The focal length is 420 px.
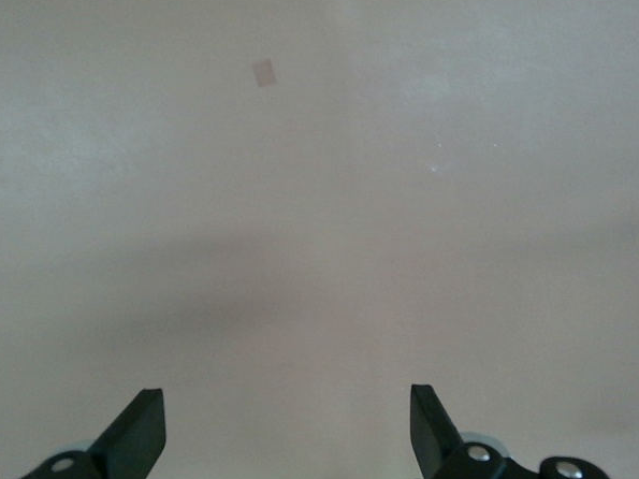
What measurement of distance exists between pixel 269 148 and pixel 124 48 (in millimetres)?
216

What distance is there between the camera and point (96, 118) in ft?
1.734

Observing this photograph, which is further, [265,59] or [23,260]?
[23,260]

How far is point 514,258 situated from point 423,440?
0.491 metres

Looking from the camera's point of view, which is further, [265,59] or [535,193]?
[535,193]

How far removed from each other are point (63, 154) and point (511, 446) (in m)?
0.762

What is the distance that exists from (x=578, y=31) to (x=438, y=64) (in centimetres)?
17.1

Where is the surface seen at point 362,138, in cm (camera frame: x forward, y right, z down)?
(53.1, 5.5, -12.9)

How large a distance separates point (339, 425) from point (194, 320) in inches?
10.51

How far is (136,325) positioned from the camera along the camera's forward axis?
1.938 feet

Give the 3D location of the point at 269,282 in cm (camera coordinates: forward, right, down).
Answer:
(57.5, -7.0, 6.0)

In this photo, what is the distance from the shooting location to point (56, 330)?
593mm

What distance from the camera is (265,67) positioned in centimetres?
51.3

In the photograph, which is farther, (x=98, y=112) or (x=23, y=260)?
(x=23, y=260)

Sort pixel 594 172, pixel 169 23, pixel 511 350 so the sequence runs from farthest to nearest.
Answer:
pixel 511 350
pixel 594 172
pixel 169 23

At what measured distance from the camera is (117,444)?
0.377 feet

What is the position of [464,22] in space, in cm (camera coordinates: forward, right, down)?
(50.0, 17.5, -26.3)

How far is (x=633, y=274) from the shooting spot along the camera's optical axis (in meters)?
0.566

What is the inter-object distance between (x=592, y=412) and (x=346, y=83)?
23.30 inches

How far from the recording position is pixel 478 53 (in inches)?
19.98

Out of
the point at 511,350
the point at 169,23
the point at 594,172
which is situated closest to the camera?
the point at 169,23

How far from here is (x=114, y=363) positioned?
604mm

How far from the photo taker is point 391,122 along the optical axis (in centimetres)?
52.6
